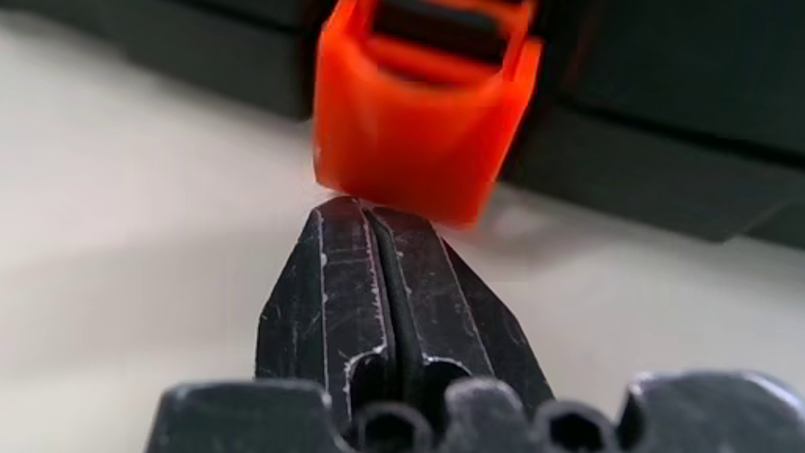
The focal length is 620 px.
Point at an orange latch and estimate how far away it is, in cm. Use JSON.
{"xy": [420, 115], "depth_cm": 7.9}
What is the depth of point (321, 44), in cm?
7.9
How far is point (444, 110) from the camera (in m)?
0.077
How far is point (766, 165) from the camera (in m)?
0.083
